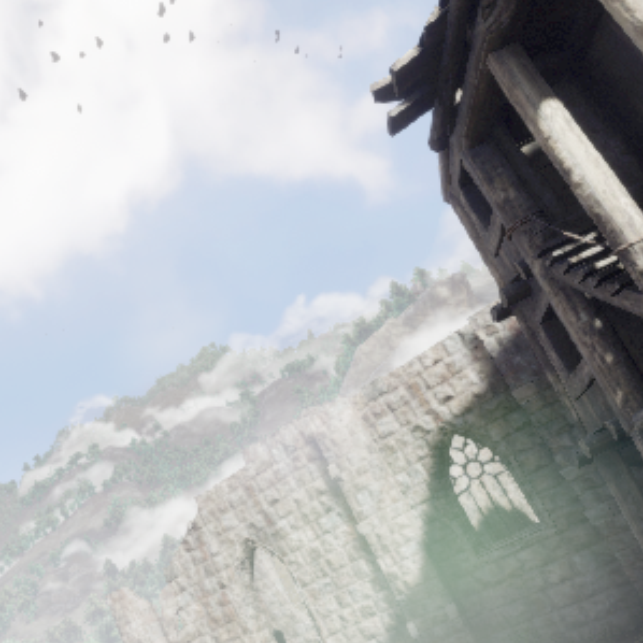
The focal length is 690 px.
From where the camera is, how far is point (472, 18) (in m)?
9.59

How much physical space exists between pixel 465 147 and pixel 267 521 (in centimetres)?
1204

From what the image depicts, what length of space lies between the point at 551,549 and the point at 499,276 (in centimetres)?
686

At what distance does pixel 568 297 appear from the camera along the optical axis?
10.5 m

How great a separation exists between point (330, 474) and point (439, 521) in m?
3.00

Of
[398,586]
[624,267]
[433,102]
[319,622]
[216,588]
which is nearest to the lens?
[624,267]

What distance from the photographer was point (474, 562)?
16563mm

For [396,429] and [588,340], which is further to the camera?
[396,429]

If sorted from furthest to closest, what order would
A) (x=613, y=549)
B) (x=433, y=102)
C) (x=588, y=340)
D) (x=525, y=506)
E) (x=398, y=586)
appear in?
(x=525, y=506) > (x=398, y=586) > (x=613, y=549) > (x=433, y=102) > (x=588, y=340)

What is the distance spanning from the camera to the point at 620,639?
14793mm

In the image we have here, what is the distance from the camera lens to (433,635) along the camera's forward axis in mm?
16405

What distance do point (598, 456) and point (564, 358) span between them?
1764mm

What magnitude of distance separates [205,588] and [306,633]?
11.0 metres

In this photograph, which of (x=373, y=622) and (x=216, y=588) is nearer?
(x=373, y=622)

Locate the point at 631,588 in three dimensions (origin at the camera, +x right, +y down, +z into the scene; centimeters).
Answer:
(644, 573, 1513)

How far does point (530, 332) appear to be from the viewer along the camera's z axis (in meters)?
12.7

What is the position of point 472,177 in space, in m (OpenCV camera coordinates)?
(2.40, -2.33, 12.26)

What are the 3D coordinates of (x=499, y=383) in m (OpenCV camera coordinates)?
(4.08, 1.57, 16.92)

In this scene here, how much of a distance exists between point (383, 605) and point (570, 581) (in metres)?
4.53

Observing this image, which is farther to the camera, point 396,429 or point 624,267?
point 396,429

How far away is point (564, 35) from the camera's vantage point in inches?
468

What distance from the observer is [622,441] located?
36.6 ft

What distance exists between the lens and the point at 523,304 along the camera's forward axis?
41.4ft
